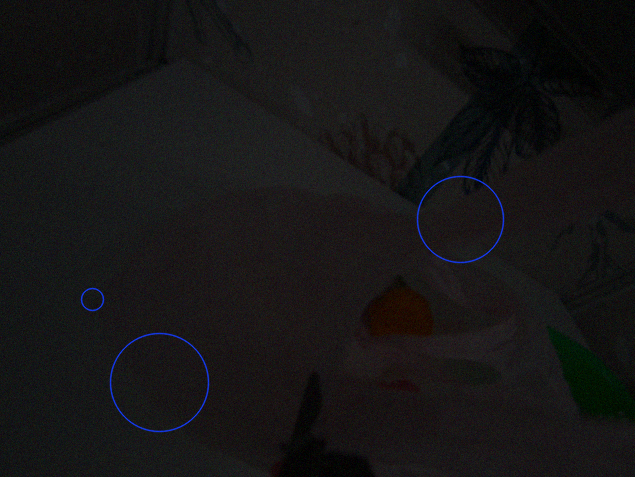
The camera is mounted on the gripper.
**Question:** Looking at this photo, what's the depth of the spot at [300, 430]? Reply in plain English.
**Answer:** Approximately 6.9 centimetres.

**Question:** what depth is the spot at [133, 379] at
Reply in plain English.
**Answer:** It's 20.5 centimetres away.

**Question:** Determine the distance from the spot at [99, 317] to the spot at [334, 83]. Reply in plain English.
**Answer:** They're about 50.2 centimetres apart.

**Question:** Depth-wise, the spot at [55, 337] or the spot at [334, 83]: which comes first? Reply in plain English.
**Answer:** Closer: the spot at [55, 337]

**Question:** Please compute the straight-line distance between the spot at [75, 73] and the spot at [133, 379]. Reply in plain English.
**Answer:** I get 42.1 centimetres.

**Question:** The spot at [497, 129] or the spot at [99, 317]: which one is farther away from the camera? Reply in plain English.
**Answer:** The spot at [497, 129], by depth.

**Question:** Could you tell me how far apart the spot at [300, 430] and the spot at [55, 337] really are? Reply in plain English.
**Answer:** Best guess: 22.6 centimetres.

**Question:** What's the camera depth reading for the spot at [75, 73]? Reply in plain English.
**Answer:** 38.3 centimetres, roughly.

